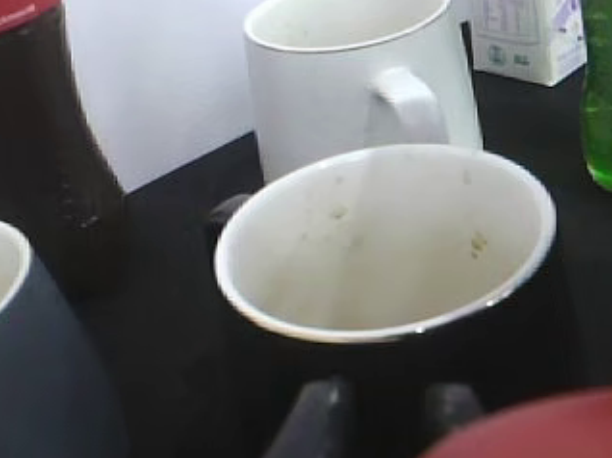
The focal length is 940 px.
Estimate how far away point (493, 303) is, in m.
0.188
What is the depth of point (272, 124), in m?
0.350
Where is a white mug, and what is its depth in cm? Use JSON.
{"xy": [357, 56], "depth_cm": 31.9}
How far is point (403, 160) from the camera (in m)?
0.249
